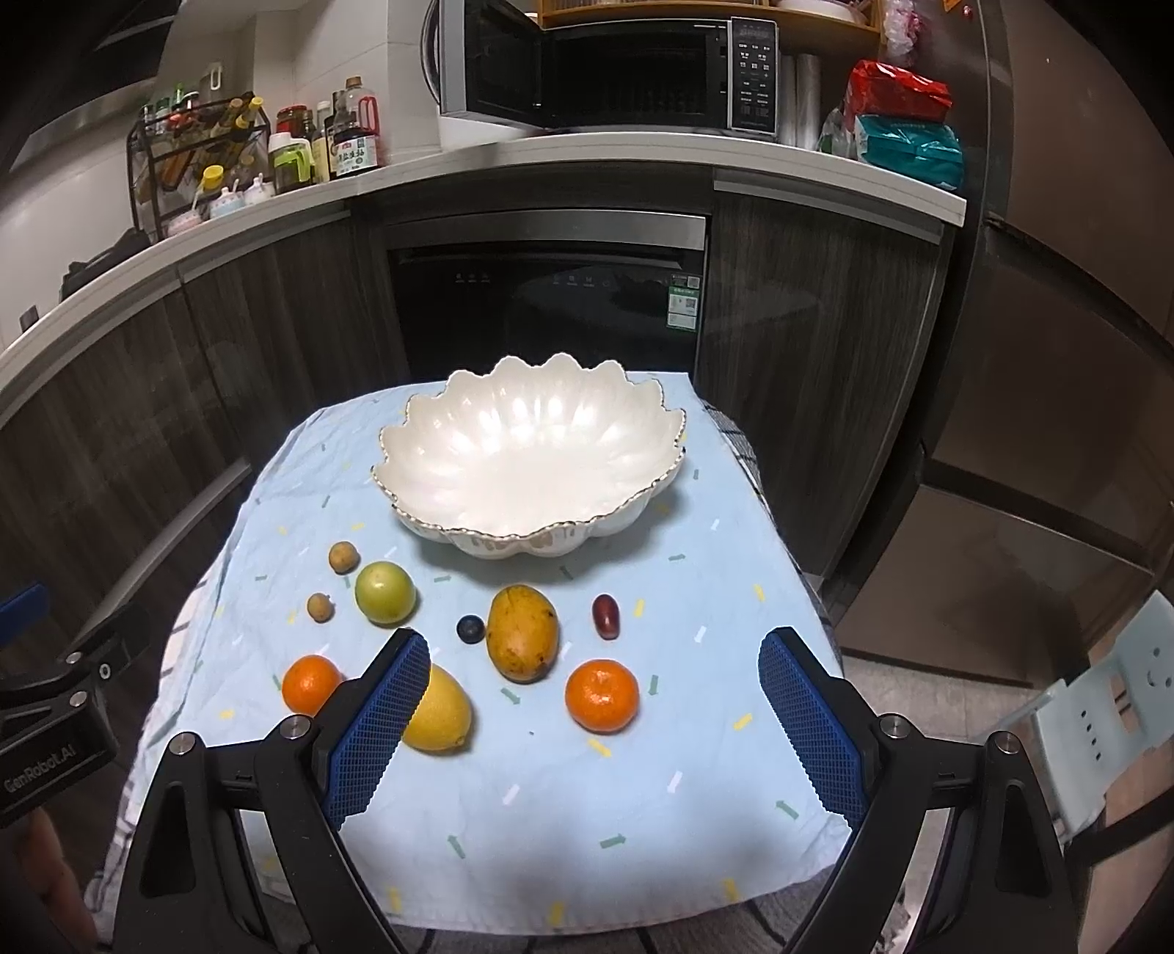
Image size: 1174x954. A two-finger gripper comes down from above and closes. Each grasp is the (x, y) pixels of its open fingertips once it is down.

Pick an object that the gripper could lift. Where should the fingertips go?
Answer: [[476, 633], [575, 636]]

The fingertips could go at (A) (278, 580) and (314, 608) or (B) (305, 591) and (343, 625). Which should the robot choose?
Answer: B

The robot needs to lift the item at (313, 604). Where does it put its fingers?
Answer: [[302, 625], [340, 592]]

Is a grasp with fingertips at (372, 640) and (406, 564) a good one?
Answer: No

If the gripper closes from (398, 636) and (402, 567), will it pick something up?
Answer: No

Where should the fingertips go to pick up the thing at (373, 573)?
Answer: [[354, 600], [427, 600]]

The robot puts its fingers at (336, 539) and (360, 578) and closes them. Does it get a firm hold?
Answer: Yes

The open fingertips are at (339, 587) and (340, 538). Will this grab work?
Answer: Yes

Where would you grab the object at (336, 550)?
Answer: [[327, 547], [362, 573]]

